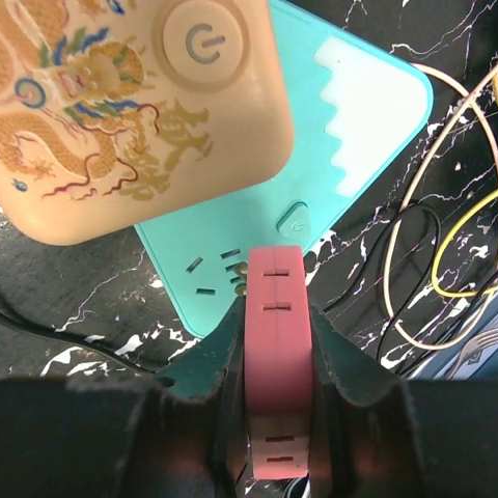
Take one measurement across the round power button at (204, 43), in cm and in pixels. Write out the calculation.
Real span ≈ 1.3 cm
Opposite edges: (163, 43), (244, 43)
Span in the image = 244 − 163 = 81 px
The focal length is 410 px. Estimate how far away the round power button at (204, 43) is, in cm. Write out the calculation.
Depth = focal length × real span ÷ span in the image = 410 × 1.3 ÷ 81 = 6.6 cm
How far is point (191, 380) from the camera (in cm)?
7.7
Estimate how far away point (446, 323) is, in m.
0.32
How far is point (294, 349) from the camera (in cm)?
10.1
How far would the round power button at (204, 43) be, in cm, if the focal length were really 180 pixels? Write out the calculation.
Depth = focal length × real span ÷ span in the image = 180 × 1.3 ÷ 81 = 2.9 cm
